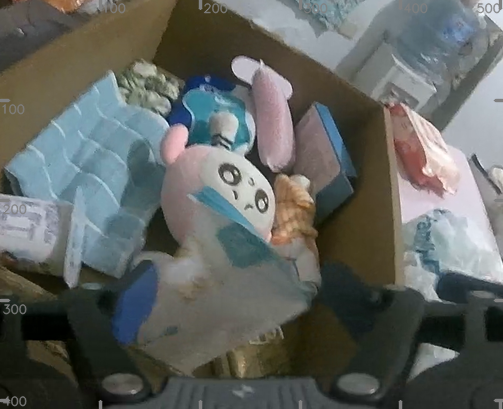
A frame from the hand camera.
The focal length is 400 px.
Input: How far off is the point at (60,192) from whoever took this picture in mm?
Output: 271 millimeters
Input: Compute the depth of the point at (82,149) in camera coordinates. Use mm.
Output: 298 millimeters
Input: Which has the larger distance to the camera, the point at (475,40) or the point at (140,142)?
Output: The point at (475,40)
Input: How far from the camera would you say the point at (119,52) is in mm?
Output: 349 millimeters
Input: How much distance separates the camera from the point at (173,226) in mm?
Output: 292 millimeters
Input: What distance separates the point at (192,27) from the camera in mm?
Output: 438 millimeters
